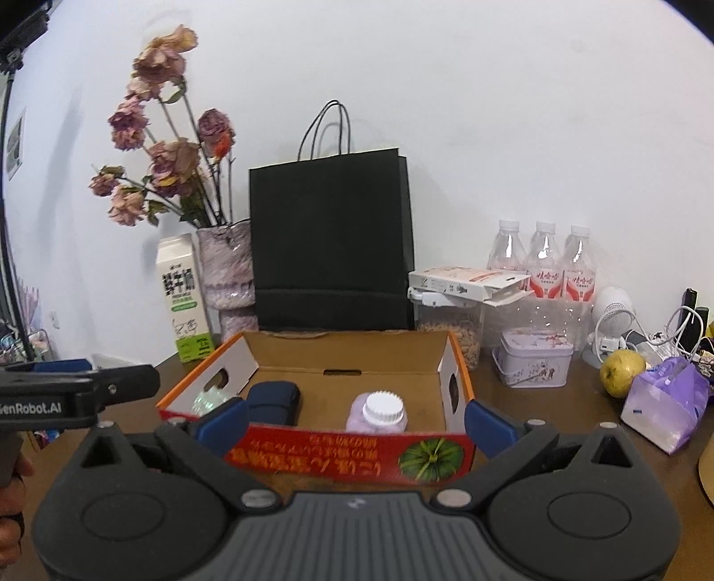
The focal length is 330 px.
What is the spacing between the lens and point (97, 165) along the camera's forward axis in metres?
0.70

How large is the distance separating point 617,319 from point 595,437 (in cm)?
49.0

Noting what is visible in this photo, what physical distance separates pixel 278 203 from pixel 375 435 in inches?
14.72

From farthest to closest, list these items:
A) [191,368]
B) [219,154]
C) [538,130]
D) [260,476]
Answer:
[191,368]
[538,130]
[219,154]
[260,476]

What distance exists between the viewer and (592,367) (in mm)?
447

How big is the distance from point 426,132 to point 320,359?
40.8cm

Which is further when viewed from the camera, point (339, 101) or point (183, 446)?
point (339, 101)

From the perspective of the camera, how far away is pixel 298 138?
53.5 centimetres

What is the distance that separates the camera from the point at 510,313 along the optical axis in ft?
1.59

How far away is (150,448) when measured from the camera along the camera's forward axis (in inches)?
2.84

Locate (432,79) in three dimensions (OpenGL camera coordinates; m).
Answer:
(0.124, 0.403, -0.433)

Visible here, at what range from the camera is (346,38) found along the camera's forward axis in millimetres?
437

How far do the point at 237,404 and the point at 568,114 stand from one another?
23.76 inches

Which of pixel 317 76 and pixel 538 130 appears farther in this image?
pixel 317 76

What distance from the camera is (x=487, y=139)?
1.466 ft

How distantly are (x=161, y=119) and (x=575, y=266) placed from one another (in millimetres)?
925

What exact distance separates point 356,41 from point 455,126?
24.5cm

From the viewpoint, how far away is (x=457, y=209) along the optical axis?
19.93 inches

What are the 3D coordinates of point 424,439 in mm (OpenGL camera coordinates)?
(55, -98, -261)

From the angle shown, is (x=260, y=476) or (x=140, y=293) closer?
(x=260, y=476)

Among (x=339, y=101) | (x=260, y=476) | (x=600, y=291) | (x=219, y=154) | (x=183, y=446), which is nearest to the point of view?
(x=183, y=446)

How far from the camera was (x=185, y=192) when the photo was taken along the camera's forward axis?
444mm

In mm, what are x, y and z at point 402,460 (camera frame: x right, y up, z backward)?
(39, -122, -274)
